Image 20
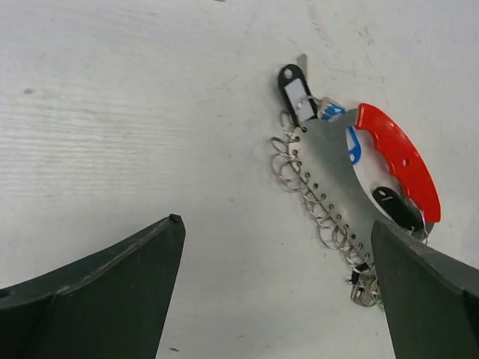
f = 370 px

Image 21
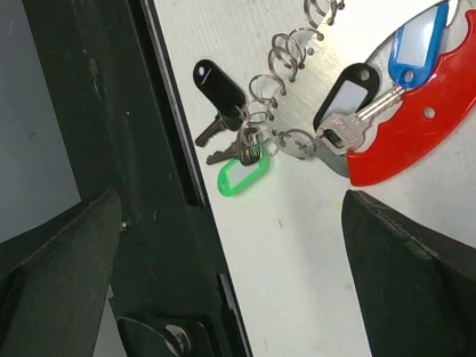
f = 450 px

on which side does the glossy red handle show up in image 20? Right.
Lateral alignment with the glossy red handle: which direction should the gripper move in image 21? Right.
